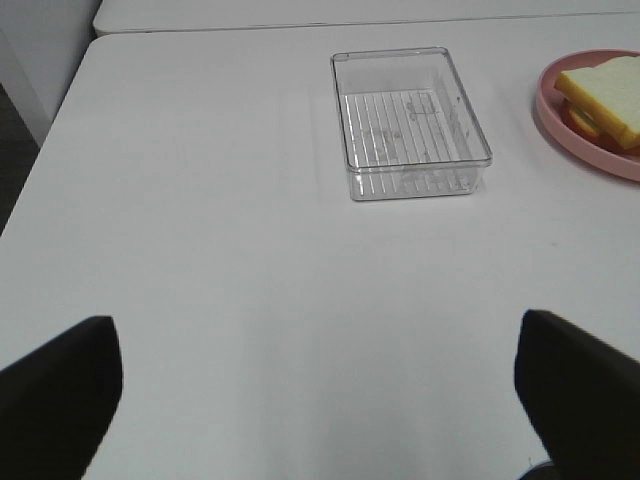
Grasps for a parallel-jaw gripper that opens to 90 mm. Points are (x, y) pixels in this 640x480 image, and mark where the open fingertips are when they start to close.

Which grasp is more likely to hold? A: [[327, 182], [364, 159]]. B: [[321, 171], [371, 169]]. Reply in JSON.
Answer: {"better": "A", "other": "off_balance"}

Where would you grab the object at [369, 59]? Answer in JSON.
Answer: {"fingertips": [[441, 139], [487, 133]]}

